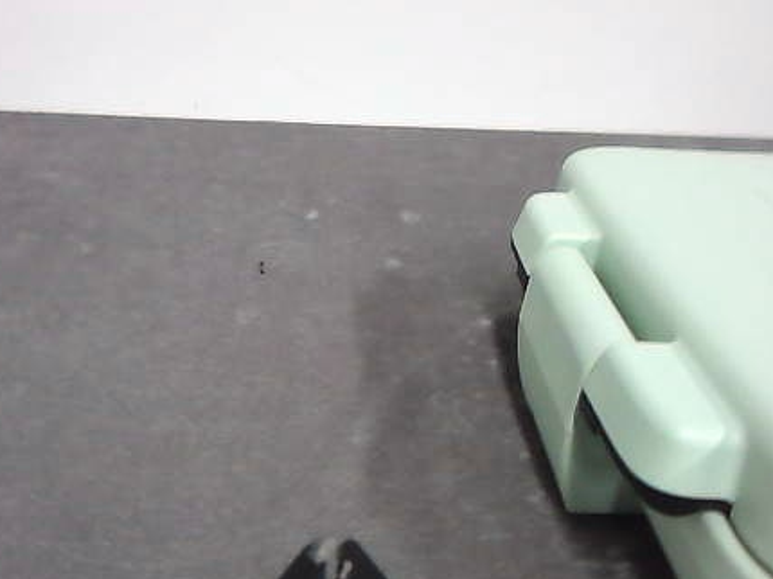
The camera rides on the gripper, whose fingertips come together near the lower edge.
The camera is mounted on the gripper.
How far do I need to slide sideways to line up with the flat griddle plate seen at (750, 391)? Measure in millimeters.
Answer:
Approximately 111 millimeters to the right.
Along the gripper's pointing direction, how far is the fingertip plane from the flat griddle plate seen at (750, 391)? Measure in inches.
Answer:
I'd say 3.9 inches.
